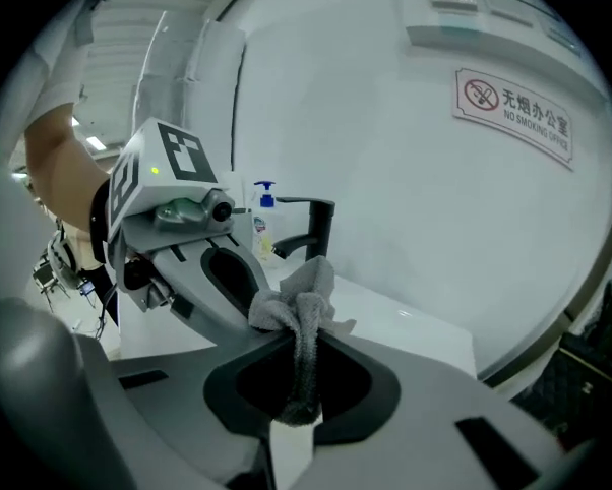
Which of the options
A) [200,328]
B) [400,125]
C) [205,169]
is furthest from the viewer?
[400,125]

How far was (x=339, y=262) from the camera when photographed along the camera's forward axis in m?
0.38

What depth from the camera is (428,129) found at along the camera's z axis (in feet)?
0.62

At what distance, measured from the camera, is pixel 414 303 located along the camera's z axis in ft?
0.92

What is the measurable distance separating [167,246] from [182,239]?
14 mm

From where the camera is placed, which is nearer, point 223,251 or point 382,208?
point 223,251

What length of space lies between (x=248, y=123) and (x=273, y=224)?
16.48 inches

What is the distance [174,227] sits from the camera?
8.8 centimetres

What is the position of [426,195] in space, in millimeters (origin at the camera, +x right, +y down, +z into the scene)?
(216, -90, 227)

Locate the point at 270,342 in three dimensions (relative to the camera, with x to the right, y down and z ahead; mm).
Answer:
(-21, 58, 81)

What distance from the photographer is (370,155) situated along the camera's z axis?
26.7cm

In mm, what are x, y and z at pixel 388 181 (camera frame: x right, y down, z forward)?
(158, -123, 262)

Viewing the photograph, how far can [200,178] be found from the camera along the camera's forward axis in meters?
0.10

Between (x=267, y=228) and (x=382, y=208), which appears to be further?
(x=267, y=228)

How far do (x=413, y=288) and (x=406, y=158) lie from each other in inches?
10.16

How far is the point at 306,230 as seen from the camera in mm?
406

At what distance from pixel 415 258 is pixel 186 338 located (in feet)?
1.48

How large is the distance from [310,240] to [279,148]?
12.22 inches

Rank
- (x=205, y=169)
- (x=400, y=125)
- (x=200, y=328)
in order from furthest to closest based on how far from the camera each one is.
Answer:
1. (x=400, y=125)
2. (x=205, y=169)
3. (x=200, y=328)

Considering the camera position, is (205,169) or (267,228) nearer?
(205,169)

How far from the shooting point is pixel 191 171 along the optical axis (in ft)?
0.31

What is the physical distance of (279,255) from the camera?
21.8 centimetres

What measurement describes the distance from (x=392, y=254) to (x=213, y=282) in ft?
1.03
